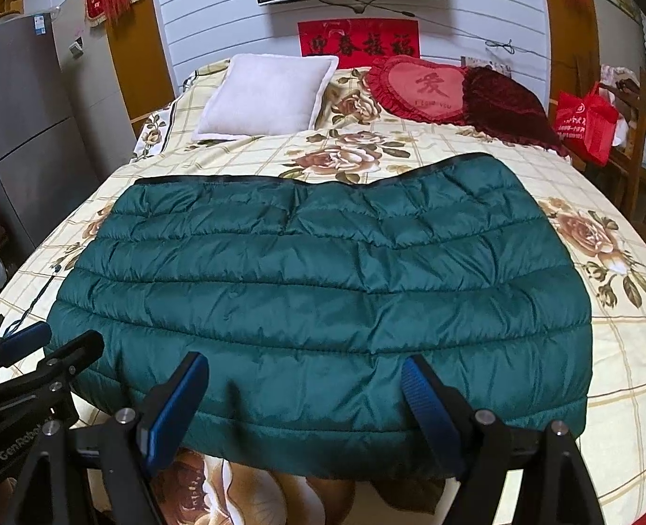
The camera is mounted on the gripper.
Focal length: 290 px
The surface at 370,165 and the surface at 362,347 are 44cm apart.
From the viewpoint of this photo, the surface at 95,223 is 50cm away.
Depth-wise, of the surface at 172,368 and the surface at 281,88, the nearer is the surface at 172,368.
